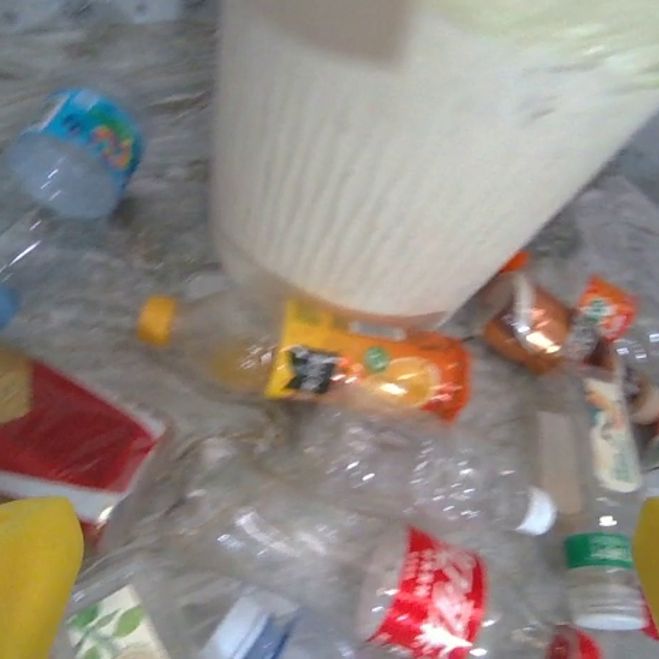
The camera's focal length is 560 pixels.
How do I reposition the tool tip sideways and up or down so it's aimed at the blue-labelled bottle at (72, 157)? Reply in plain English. 18.0 centimetres left and 1.4 centimetres up, roughly.
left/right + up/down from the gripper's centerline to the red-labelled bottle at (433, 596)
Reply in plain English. The move is 3.9 centimetres right and 16.3 centimetres down.
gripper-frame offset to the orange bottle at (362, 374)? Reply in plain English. In the end effector's own frame, reaching the orange bottle at (362, 374) takes a move of 0.5 centimetres right, 10.0 centimetres down and 21.6 centimetres forward.
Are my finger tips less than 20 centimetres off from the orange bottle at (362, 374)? No
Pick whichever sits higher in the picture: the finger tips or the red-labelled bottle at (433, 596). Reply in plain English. In the picture, the finger tips appear higher than the red-labelled bottle at (433, 596).
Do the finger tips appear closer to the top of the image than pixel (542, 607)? Yes.
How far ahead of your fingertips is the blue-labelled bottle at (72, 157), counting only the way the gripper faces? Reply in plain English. Roughly 29.1 centimetres.
